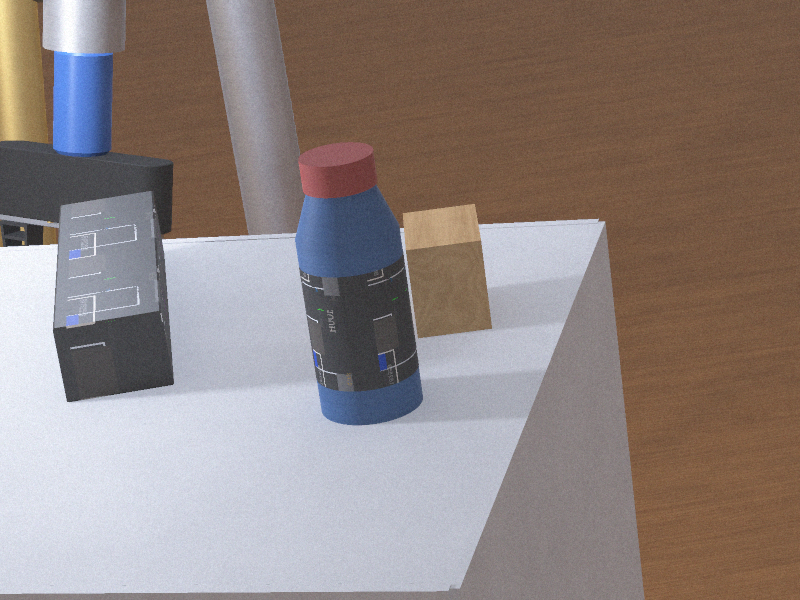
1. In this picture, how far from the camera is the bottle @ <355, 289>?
35.4 inches.
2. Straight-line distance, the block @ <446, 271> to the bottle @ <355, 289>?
3.8 inches.
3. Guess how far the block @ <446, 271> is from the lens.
38.9 inches.
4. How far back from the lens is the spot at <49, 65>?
152.8 inches.
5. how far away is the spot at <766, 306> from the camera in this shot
97.4 inches.
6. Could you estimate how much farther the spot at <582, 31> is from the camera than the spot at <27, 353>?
102.0 inches.
